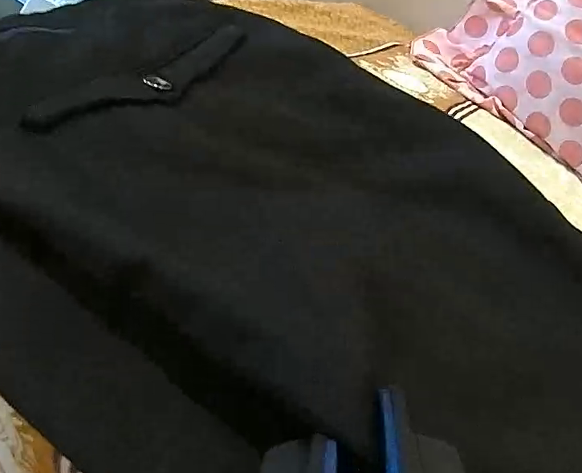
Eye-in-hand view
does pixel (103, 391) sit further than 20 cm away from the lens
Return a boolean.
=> False
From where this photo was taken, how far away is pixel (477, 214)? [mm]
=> About 174 mm.
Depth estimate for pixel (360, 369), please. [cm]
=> I'd say 11.6 cm.
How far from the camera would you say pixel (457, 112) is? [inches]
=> About 15.4 in.
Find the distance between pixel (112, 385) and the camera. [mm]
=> It's roughly 108 mm from the lens.
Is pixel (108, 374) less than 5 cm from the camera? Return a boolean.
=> False
